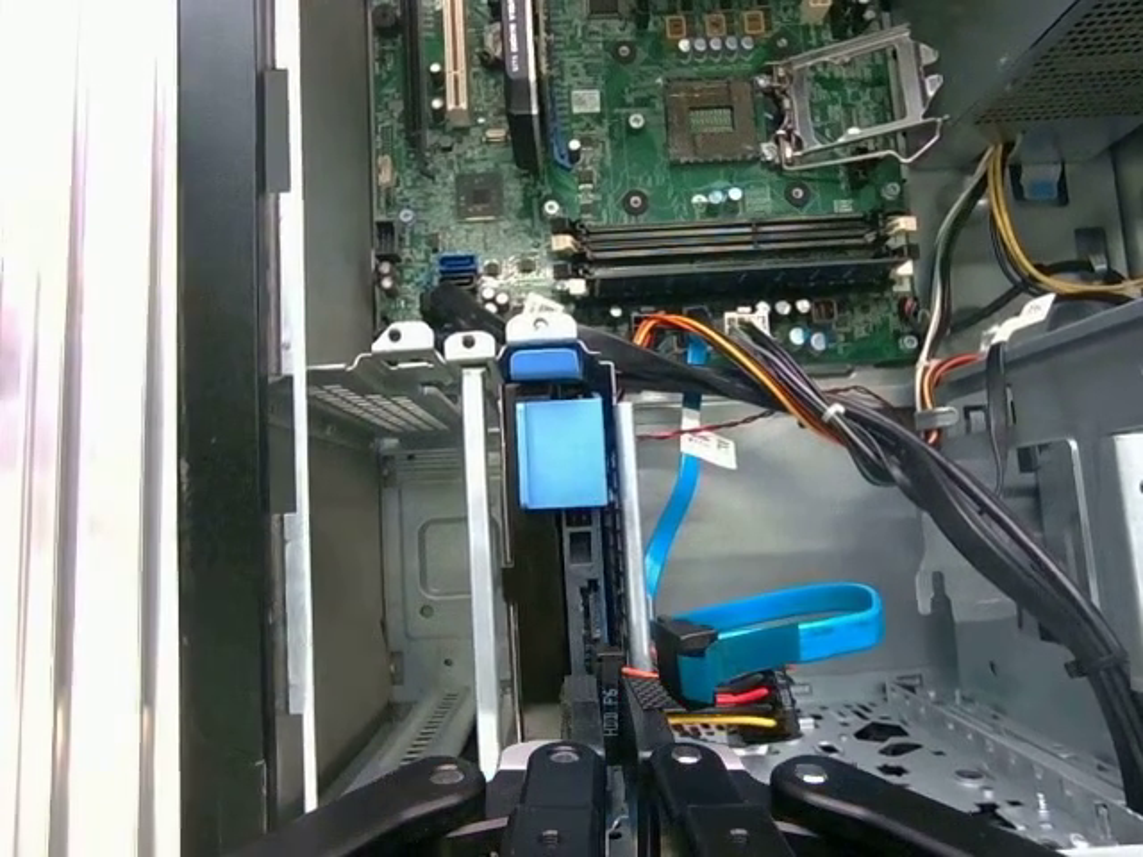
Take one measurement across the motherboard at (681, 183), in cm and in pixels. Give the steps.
Physical size ≈ 24.8 cm
Edge pixels: (375, 183), (906, 183)
Apparent size = 906 − 375 = 531 px
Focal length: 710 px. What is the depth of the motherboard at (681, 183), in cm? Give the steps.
Depth = focal length × physical size ÷ apparent size = 710 × 24.8 ÷ 531 = 33.2 cm
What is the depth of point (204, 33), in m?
0.170
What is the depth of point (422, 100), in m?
0.334
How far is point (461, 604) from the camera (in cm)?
33.0
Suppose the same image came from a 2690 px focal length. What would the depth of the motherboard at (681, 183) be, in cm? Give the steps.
Depth = focal length × physical size ÷ apparent size = 2690 × 24.8 ÷ 531 = 125.6 cm
